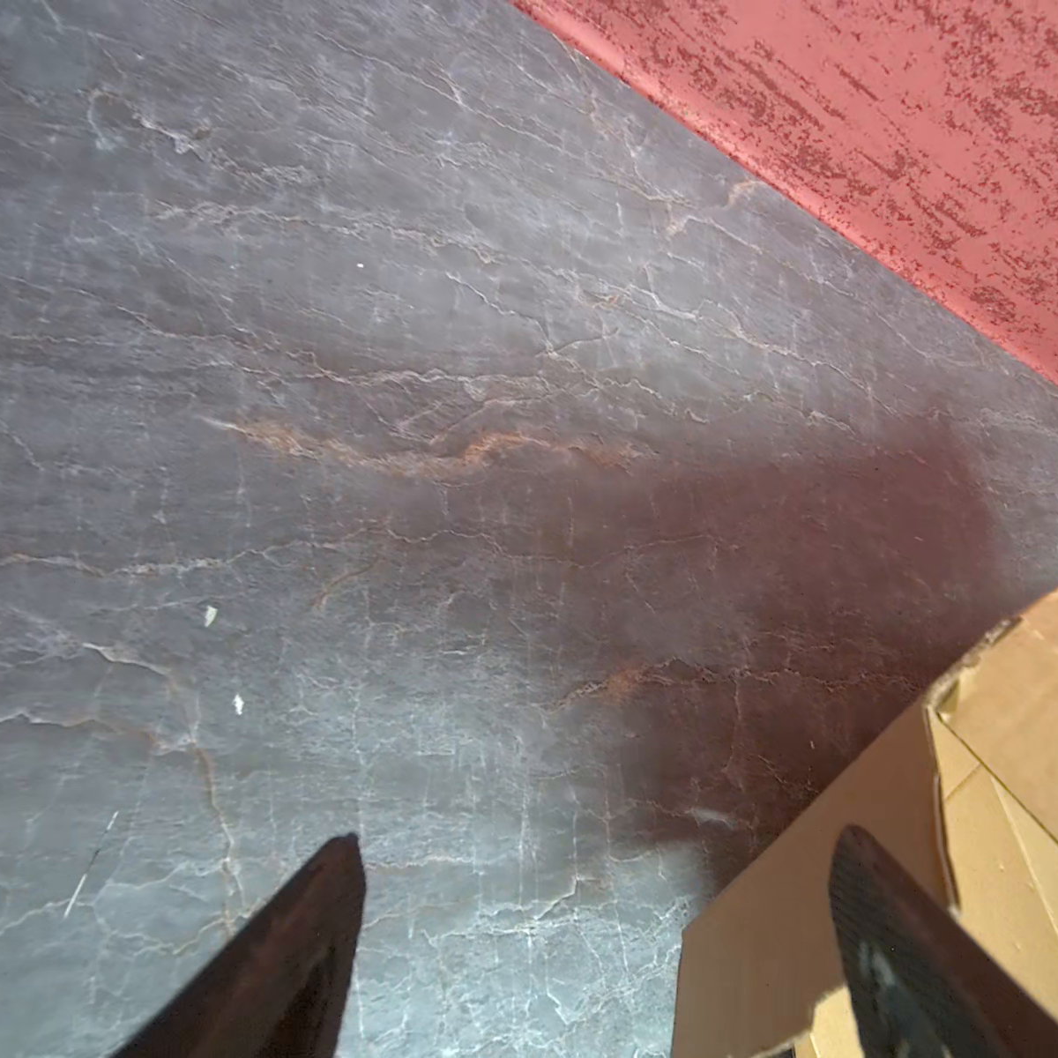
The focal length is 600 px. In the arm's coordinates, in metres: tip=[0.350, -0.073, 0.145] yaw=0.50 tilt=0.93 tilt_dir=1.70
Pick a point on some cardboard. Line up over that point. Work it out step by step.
Cardboard: at (1011, 769)
Going straight down, the gripper lands at: (417, 822)
Error right in the image ≈ 0.090 m
Error up in the image ≈ 0.013 m
Image right, in the arm's axes = (cos(yaw), sin(yaw)) = (cos(0.50), sin(0.50)) = (0.878, 0.479)
Image up, in the arm's axes = (-sin(yaw), cos(yaw)) = (-0.479, 0.878)
Move = error right * image right + error up * image up = 0.090 * (0.878, 0.479) + 0.013 * (-0.479, 0.878) = (0.073, 0.055) m
New position = tip + move = (0.350, -0.073) + (0.073, 0.055) = (0.423, -0.018) m
Distance to move = sqrt(0.073^2 + 0.055^2) = 0.091 m
Lined up already (within 0.02 m)? 0.091 >= 0.02, so no
